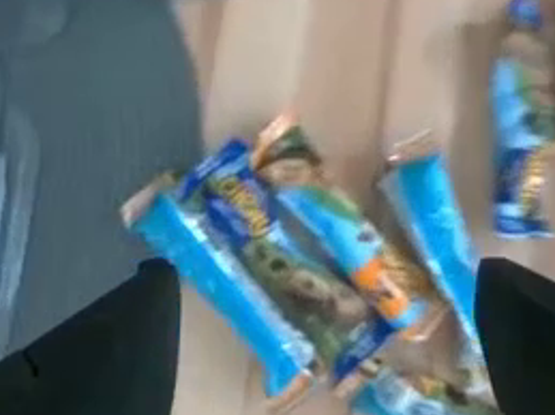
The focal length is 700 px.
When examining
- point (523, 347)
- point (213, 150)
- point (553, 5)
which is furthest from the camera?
point (553, 5)

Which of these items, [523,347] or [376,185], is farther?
[376,185]

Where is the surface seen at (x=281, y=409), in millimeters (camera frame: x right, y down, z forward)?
(2, 99, 348)

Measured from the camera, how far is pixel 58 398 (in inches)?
2.55

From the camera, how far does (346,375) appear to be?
357 mm

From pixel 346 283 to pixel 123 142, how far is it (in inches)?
5.32

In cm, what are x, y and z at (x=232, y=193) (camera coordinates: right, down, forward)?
(-2.2, -0.7, 33.7)

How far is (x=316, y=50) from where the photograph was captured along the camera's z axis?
1.237ft

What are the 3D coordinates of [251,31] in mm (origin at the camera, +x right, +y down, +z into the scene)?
(-14, -96, 374)

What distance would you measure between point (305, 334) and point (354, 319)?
1.02 inches

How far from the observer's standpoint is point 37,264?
35.1 cm

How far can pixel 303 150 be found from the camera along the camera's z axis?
1.147ft

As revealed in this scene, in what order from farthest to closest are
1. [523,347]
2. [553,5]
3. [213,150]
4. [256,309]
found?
[553,5] > [213,150] > [256,309] > [523,347]

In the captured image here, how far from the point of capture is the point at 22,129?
0.355 m

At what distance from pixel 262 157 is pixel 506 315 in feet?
0.838

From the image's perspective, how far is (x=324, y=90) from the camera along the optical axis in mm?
376

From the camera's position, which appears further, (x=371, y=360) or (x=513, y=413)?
(x=371, y=360)

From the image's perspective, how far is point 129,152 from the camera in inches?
14.18

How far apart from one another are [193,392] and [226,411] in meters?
0.019

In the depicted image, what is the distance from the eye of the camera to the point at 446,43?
0.385 metres

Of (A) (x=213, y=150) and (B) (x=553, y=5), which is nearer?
(A) (x=213, y=150)

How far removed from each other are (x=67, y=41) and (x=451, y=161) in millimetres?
213
